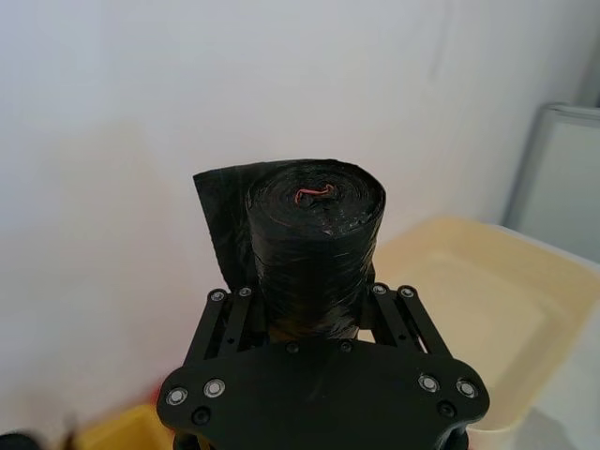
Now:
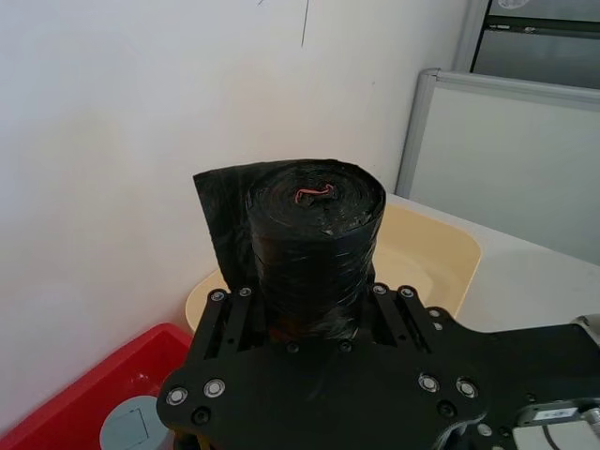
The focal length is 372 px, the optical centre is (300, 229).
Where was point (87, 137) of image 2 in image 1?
[265, 151]
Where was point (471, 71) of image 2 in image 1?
[596, 105]
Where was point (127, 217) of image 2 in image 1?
hidden
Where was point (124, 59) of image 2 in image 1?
[298, 93]
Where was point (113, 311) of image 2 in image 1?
hidden
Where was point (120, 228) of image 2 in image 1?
hidden
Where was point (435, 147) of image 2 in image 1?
[552, 182]
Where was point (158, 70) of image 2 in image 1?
[319, 102]
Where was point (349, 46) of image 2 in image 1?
[472, 82]
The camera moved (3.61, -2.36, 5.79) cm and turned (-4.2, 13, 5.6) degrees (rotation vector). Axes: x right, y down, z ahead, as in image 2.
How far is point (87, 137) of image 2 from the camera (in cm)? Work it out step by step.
In image 1: (265, 151)
Lens distortion: small
Corrected for the turn = (265, 151) rotated by (4.2, -13, -5.6) degrees = (165, 125)
Shift in x = 165 - 87 = 78 px
Pixels from centre = 165 - 300 = -135 px
Depth = (focal length × move right - pixels from centre × move ahead) / shift = (372 × 3.61 - (-135) × 5.79) / 78 = (1342.92 - (-781.65)) / 78 = 2124.57 / 78 = 27.2 cm
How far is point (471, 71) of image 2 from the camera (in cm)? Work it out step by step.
In image 1: (596, 105)
Lens distortion: small
Corrected for the turn = (596, 105) rotated by (4.2, -13, -5.6) degrees = (471, 71)
Shift in x = 471 - 471 = 0 px, too small to triangulate
Depth by eye ≈ 96.4 cm
